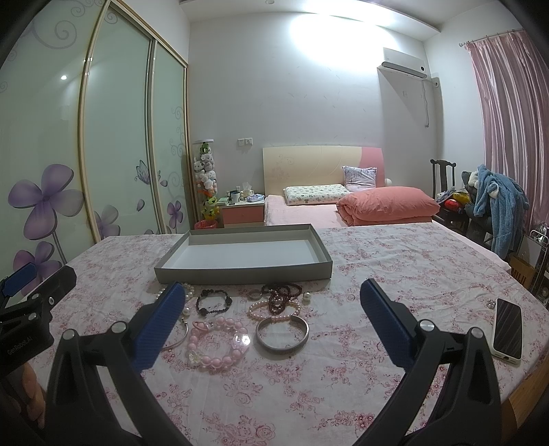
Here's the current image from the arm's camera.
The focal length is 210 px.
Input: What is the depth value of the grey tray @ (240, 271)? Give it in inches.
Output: 13.5 inches.
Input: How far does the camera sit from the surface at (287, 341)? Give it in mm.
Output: 231 millimeters.
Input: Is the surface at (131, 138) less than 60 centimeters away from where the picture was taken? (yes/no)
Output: No.
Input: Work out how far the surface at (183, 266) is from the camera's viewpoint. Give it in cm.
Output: 41.9 centimeters.
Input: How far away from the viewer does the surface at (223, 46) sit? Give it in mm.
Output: 1910 millimeters.
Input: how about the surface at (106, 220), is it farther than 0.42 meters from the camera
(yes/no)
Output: Yes.
